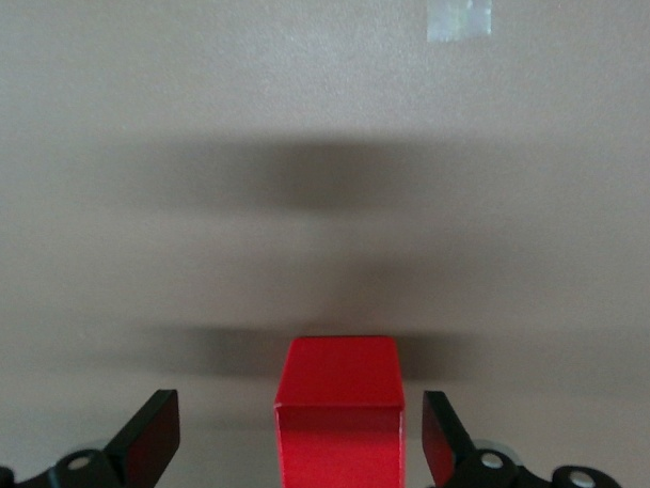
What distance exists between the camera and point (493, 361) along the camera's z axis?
19.6 cm

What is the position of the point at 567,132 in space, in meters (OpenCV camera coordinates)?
(0.097, -0.044, 0.163)

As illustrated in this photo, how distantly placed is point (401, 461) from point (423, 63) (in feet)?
0.497

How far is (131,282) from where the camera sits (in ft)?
0.635

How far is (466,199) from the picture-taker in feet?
0.569

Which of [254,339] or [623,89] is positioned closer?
[623,89]

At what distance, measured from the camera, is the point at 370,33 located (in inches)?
6.14

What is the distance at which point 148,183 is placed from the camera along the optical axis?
0.585 feet

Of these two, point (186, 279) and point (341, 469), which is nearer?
point (341, 469)

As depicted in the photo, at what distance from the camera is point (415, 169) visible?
0.171 m

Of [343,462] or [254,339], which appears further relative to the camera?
[254,339]

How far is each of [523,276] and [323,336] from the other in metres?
0.095

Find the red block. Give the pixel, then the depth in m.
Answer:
(339,410), 0.151 m

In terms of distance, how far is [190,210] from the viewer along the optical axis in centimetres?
18.1

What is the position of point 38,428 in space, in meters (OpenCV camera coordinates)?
(-0.155, 0.100, 0.223)

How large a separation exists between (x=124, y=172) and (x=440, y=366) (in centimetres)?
17.0

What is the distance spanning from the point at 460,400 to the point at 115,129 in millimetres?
202

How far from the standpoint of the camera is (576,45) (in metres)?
0.153
